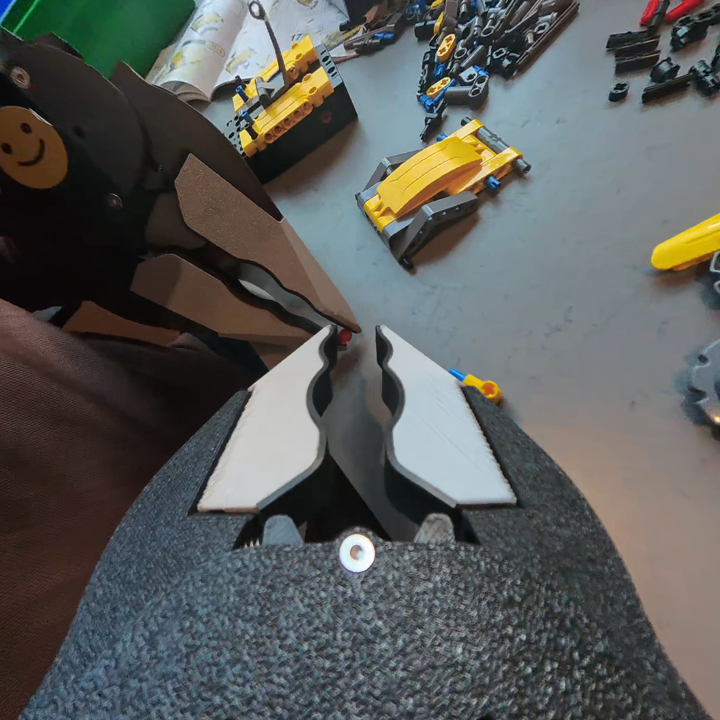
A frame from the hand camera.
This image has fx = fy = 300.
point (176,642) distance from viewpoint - 1.6 inches
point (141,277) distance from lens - 5.2 inches
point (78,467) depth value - 6.2 inches
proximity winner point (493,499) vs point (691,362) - point (493,499)
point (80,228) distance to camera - 4.7 inches
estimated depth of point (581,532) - 2.3 inches
